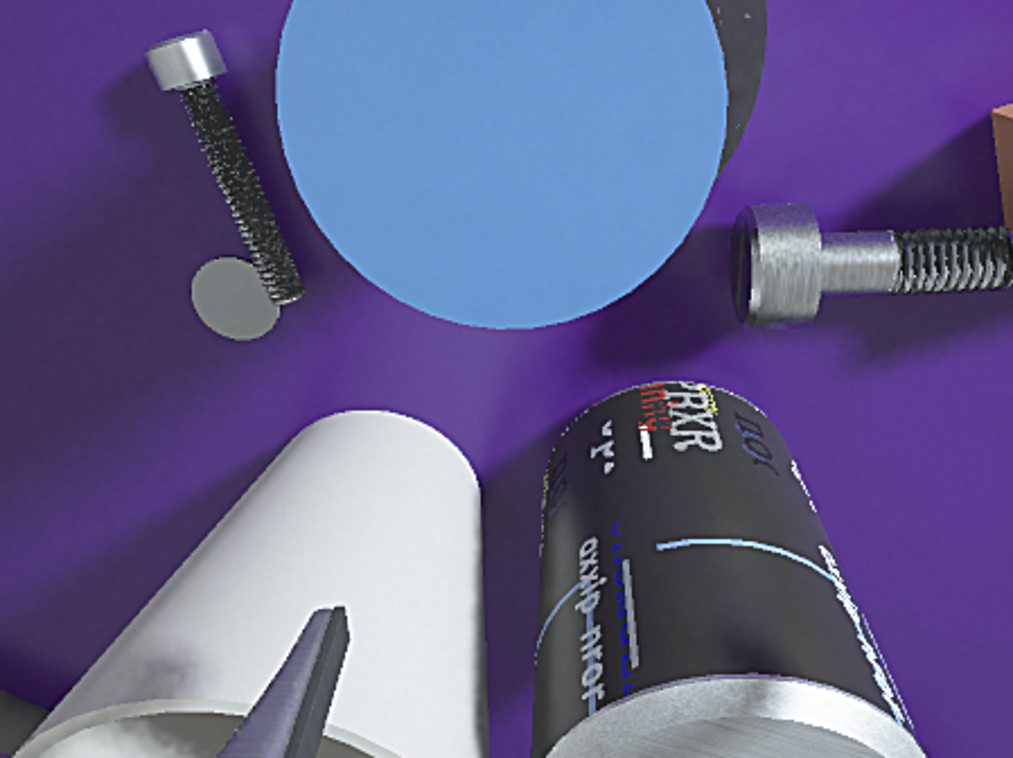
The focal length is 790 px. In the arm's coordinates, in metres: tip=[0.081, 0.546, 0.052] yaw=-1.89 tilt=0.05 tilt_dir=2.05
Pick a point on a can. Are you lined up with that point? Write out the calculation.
Can: pixel (698, 598)
Going straight down, the gripper lands at: (629, 286)
Gap right in the picture ≈ 0.007 m
Gap up in the picture ≈ -0.027 m
Picture right, in the arm's axes = (cos(yaw), sin(yaw)) = (cos(-1.89), sin(-1.89)) = (-0.314, -0.949)
Picture up, in the arm's axes = (-sin(yaw), cos(yaw)) = (0.949, -0.314)
Move = gap right × picture right + gap up × picture up = 0.007 × (-0.314, -0.949) + (-0.027) × (0.949, -0.314) = (-0.028, 0.002) m
New position = tip + move = (0.081, 0.546) + (-0.028, 0.002) = (0.053, 0.548) m
Length of the move = √((-0.028)² + 0.002²) = 0.028 m
Lined up (within 0.02 m)? 0.028 ≥ 0.02, so no
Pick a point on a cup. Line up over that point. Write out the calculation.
Cup: pixel (258, 583)
Going straight down, the gripper lands at: (629, 286)
Gap right in the picture ≈ -0.077 m
Gap up in the picture ≈ -0.029 m
Picture right, in the arm's axes = (cos(yaw), sin(yaw)) = (cos(-1.89), sin(-1.89)) = (-0.314, -0.949)
Picture up, in the arm's axes = (-sin(yaw), cos(yaw)) = (0.949, -0.314)
Move = gap right × picture right + gap up × picture up = -0.077 × (-0.314, -0.949) + (-0.029) × (0.949, -0.314) = (-0.003, 0.082) m
New position = tip + move = (0.081, 0.546) + (-0.003, 0.082) = (0.078, 0.628) m
Length of the move = √((-0.003)² + 0.082²) = 0.082 m
Lined up to begin with (within 0.02 m)? 0.082 ≥ 0.02, so no
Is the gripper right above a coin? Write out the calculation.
Coin: pixel (233, 298)
Going straight down, the gripper lands at: (629, 286)
Gap right in the picture ≈ -0.108 m
Gap up in the picture ≈ -0.002 m
Picture right, in the arm's axes = (cos(yaw), sin(yaw)) = (cos(-1.89), sin(-1.89)) = (-0.314, -0.949)
Picture up, in the arm's axes = (-sin(yaw), cos(yaw)) = (0.949, -0.314)
Move = gap right × picture right + gap up × picture up = -0.108 × (-0.314, -0.949) + (-0.002) × (0.949, -0.314) = (0.032, 0.103) m
New position = tip + move = (0.081, 0.546) + (0.032, 0.103) = (0.113, 0.649) m
Length of the move = √(0.032² + 0.103²) = 0.108 m
Lined up (within 0.02 m)? 0.108 ≥ 0.02, so no
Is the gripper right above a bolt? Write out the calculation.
Bolt: pixel (874, 262)
Going straight down, the gripper lands at: (629, 286)
Gap right in the picture ≈ 0.054 m
Gap up in the picture ≈ 0.014 m
Picture right, in the arm's axes = (cos(yaw), sin(yaw)) = (cos(-1.89), sin(-1.89)) = (-0.314, -0.949)
Picture up, in the arm's axes = (-sin(yaw), cos(yaw)) = (0.949, -0.314)
Move = gap right × picture right + gap up × picture up = 0.054 × (-0.314, -0.949) + 0.014 × (0.949, -0.314) = (-0.004, -0.056) m
New position = tip + move = (0.081, 0.546) + (-0.004, -0.056) = (0.077, 0.490) m
Length of the move = √((-0.004)² + (-0.056)²) = 0.056 m
Lined up (within 0.02 m)? 0.056 ≥ 0.02, so no
